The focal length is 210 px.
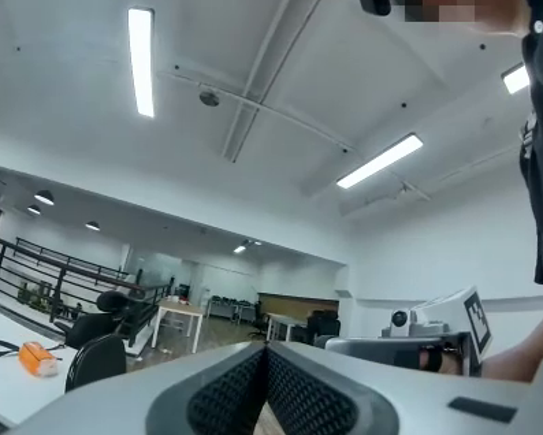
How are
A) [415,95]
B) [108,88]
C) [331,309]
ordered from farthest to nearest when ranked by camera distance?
[331,309] > [108,88] > [415,95]

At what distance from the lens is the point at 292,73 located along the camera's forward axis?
192.0 cm

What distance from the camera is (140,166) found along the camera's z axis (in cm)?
289.1

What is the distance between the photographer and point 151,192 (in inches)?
112.44

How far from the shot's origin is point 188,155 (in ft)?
10.699

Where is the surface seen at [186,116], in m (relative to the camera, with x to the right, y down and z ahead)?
(-1.263, -1.554, 2.870)

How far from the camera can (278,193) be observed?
3.751 metres

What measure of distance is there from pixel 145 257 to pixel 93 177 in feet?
9.129

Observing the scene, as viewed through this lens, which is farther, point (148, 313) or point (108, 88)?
point (148, 313)

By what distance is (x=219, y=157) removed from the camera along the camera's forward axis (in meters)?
3.483

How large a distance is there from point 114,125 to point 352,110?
365.6 cm

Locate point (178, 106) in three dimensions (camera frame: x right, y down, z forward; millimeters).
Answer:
(-1324, -1653, 2688)

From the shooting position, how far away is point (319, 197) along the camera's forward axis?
404.5cm

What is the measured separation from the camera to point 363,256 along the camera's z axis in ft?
12.299

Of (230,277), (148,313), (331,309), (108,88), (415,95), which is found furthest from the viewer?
(230,277)

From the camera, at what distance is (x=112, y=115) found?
111.71 inches

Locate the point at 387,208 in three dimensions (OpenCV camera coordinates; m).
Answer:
(2.125, -0.195, 3.531)

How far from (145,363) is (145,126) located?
12.016 feet

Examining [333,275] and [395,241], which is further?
[333,275]

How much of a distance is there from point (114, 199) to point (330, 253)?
3.777 meters

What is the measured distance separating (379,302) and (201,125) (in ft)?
13.625

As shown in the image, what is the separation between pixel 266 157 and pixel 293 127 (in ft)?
2.622

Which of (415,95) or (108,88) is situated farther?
(108,88)
